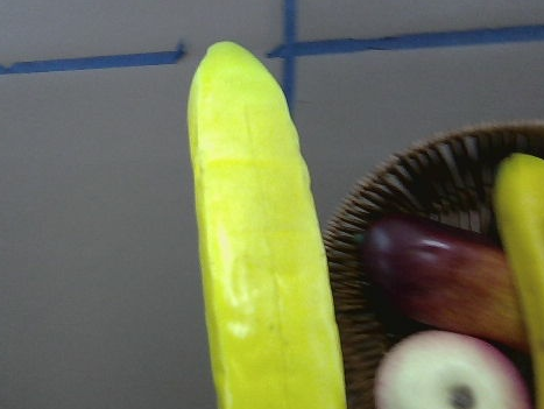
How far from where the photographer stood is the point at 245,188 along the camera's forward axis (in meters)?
0.117

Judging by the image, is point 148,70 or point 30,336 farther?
point 30,336

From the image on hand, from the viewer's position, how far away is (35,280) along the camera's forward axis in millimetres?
464

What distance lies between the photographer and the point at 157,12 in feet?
1.402

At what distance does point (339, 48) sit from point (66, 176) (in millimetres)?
249

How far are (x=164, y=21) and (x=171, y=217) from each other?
15.6 centimetres

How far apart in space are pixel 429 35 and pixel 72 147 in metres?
0.294

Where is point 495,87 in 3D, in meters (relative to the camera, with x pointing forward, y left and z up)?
(0.354, -0.142, 0.074)

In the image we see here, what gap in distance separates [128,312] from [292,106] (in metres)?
0.212

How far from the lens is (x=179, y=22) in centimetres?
42.1

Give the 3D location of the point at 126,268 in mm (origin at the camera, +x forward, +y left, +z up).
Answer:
(436, 120, -53)

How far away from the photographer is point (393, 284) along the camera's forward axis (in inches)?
12.42

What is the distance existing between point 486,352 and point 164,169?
26.1 centimetres

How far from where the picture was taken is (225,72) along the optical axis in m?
0.132

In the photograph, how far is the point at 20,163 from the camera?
18.43 inches

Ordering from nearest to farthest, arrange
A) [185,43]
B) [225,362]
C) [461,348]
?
[225,362] → [461,348] → [185,43]

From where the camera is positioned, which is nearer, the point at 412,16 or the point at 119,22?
the point at 412,16

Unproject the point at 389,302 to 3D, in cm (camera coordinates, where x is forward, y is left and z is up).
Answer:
(32.5, -7.0, -5.8)

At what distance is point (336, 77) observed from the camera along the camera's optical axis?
38.5 centimetres

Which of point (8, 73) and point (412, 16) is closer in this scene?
point (412, 16)

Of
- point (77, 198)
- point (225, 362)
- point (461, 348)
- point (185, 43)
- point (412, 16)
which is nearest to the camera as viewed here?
point (225, 362)

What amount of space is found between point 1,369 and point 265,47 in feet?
1.207

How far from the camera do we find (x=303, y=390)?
0.363 feet
